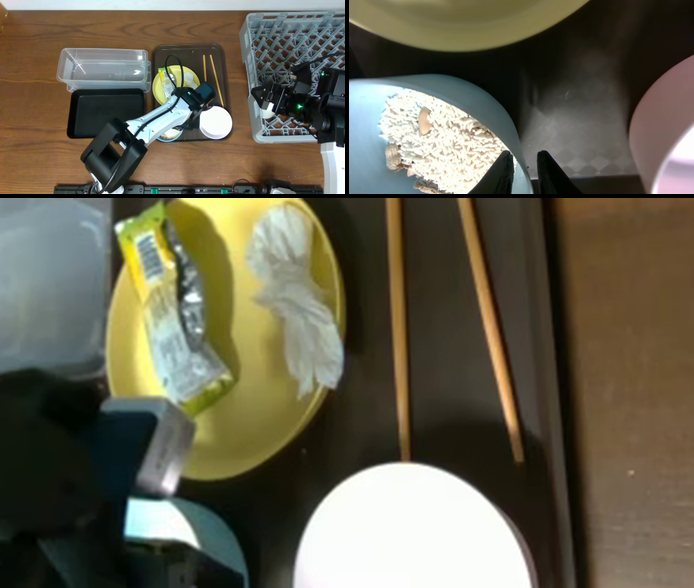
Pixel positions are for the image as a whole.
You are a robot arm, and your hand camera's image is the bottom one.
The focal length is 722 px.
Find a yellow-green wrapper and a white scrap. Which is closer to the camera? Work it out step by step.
Yellow-green wrapper: at (171, 305), depth ~ 43.2 cm
White scrap: at (291, 290), depth ~ 38.7 cm
Depths: 38.7 < 43.2
Answer: white scrap
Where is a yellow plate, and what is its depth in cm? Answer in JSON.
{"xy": [222, 338], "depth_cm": 44.6}
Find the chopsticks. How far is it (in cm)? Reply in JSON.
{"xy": [475, 252], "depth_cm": 36.0}
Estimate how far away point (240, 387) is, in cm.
43.5
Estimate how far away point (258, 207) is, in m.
0.432
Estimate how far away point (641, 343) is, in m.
0.322
